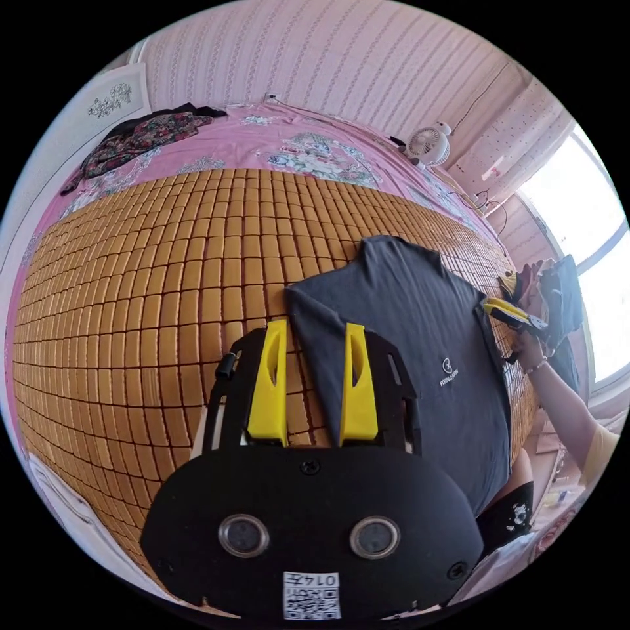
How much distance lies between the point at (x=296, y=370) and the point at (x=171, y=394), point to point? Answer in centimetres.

~11.6 cm

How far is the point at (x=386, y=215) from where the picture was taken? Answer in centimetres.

Somewhere near 31.6 cm.

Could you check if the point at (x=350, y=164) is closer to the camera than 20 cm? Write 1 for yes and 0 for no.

0

